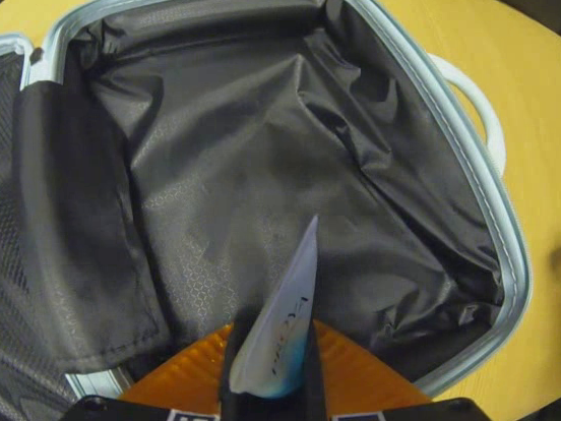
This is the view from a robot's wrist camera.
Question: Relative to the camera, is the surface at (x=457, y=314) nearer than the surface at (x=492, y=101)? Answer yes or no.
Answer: yes

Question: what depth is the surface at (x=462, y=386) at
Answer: 7.9 inches

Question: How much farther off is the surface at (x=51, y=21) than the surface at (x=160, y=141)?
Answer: 1.1 inches

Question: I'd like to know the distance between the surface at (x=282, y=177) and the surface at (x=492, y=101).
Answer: 10.8 inches

